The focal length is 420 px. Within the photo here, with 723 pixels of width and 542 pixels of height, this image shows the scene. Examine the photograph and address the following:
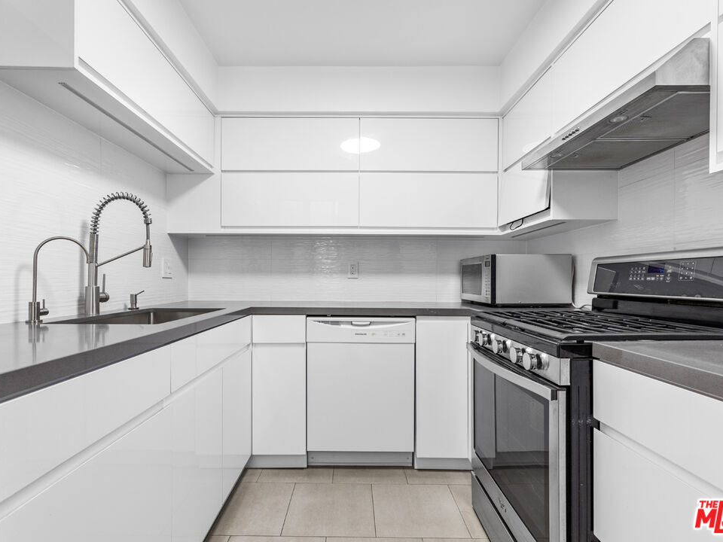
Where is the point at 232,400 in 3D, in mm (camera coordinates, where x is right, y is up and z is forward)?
(-590, -588, 1906)

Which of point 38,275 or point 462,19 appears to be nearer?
point 38,275

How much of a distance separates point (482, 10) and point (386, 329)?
1611 mm

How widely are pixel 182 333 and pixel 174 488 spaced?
0.47 metres

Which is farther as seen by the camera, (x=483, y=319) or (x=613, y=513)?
(x=483, y=319)

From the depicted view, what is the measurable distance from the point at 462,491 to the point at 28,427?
1.96 m

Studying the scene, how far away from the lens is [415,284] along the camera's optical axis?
9.41 feet

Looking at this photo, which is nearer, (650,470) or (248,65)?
(650,470)

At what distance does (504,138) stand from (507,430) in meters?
1.69

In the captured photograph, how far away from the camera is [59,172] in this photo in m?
1.54

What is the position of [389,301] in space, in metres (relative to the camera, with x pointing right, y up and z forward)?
(0.19, -0.20, 2.85)

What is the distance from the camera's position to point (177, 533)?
1.29m

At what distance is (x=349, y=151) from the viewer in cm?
252

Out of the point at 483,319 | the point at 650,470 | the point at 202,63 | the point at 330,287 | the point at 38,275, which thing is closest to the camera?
the point at 650,470

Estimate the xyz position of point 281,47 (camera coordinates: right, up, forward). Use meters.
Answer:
(-0.43, 1.21, 2.27)

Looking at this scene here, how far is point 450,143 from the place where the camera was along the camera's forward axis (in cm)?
254

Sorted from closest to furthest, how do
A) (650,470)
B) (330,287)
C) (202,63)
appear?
(650,470)
(202,63)
(330,287)

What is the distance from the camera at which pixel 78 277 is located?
5.43ft

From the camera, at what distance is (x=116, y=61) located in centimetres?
139

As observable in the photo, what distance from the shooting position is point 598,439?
3.53 feet

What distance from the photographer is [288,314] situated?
2260 millimetres

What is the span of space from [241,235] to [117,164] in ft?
2.99

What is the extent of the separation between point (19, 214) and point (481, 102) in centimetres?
229
